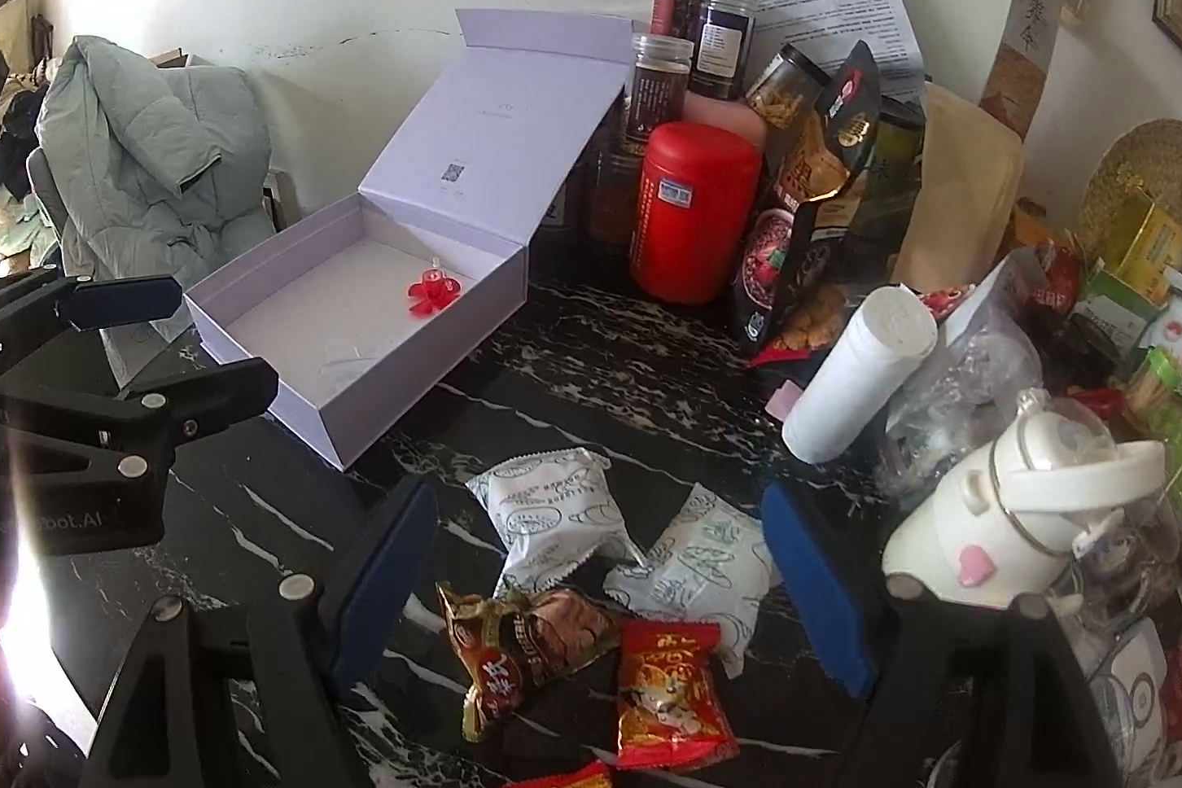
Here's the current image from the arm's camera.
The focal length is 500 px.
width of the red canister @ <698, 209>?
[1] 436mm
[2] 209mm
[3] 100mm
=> [3]
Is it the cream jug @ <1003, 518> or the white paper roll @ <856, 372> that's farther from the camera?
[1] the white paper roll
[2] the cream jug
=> [1]
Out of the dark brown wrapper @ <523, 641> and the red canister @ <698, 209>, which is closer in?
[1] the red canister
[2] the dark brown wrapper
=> [2]
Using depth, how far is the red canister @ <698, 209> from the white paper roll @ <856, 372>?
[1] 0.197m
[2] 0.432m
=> [1]
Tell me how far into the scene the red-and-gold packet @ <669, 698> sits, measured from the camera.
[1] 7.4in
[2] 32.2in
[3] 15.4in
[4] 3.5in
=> [1]
